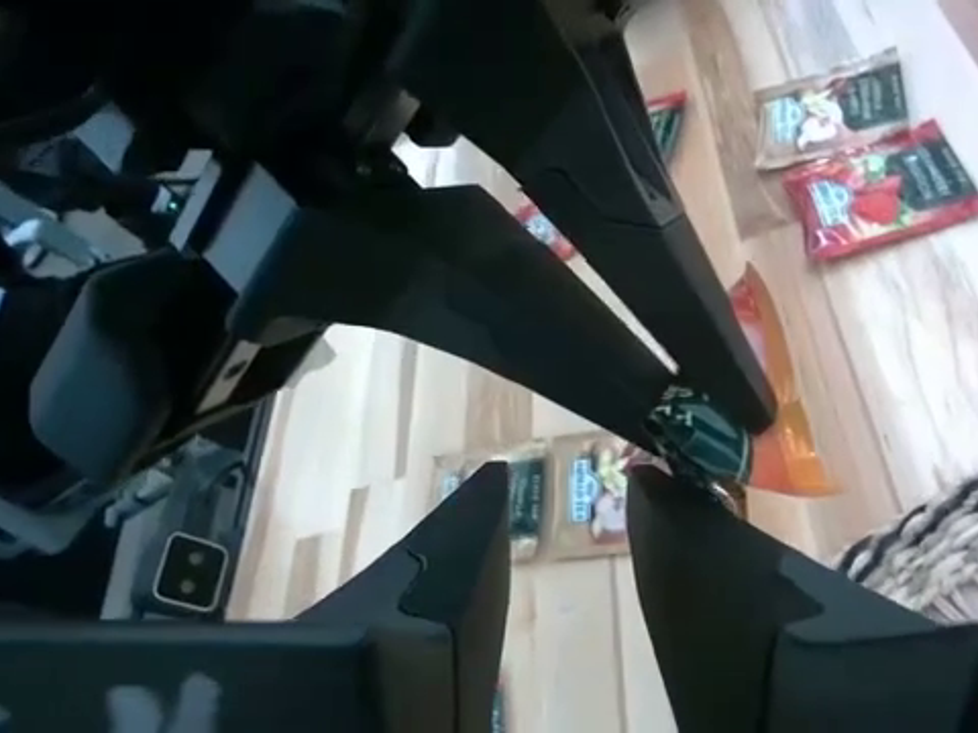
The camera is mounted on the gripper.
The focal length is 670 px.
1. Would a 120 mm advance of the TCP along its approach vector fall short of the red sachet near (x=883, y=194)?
Yes.
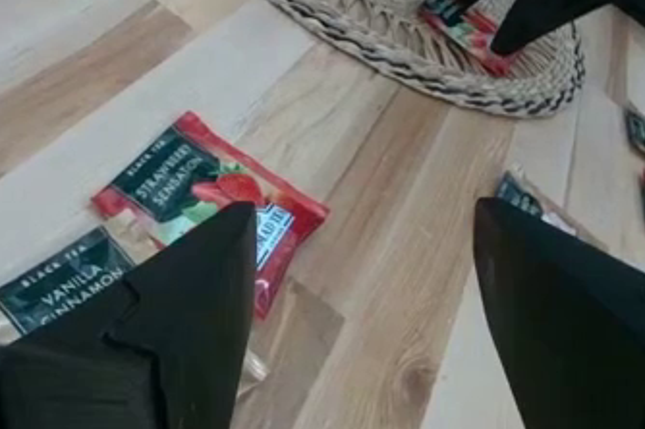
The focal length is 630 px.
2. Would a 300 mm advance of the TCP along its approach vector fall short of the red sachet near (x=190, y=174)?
No.
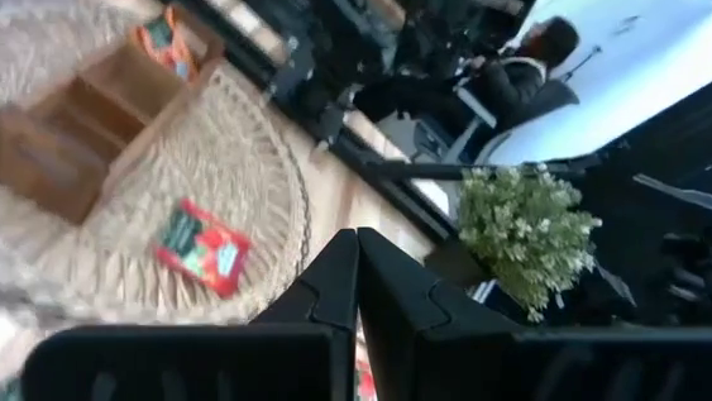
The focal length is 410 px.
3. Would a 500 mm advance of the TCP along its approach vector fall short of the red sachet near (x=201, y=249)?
No.
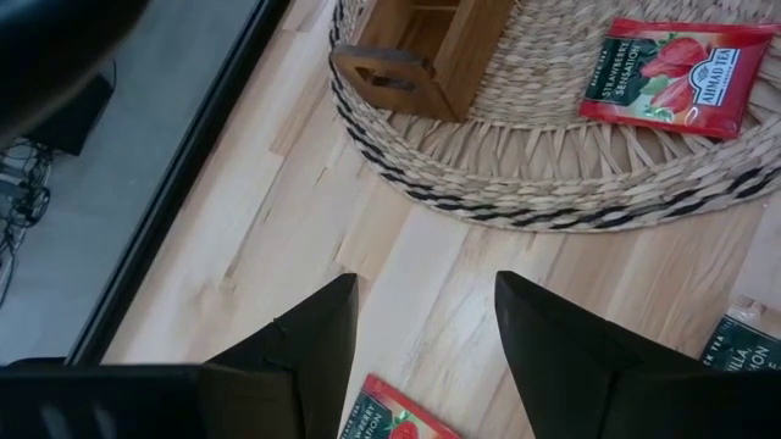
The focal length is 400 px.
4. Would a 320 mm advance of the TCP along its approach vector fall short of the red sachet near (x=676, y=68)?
No.
